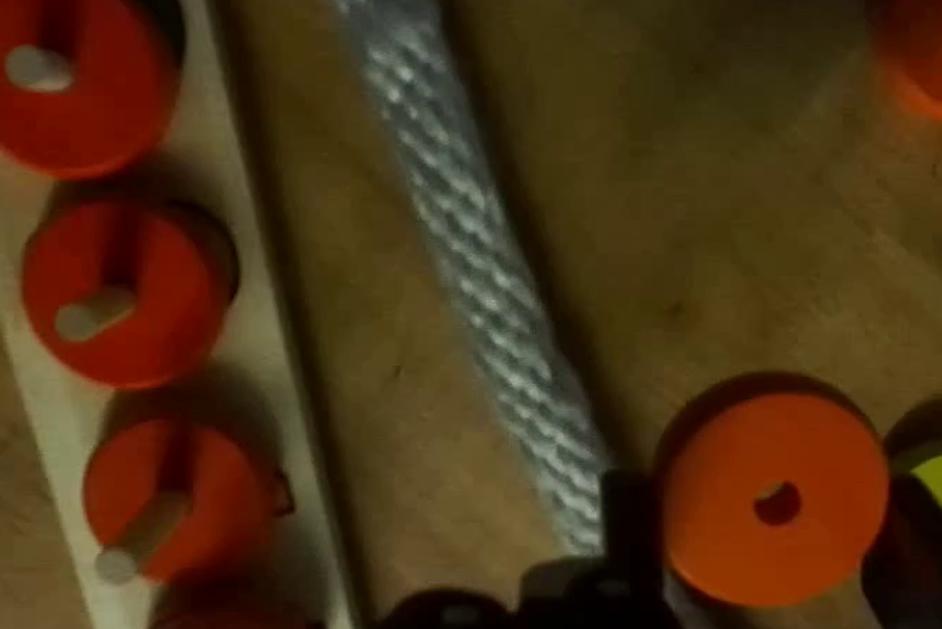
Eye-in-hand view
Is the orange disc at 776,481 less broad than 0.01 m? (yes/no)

no

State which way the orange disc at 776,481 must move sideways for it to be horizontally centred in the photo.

left

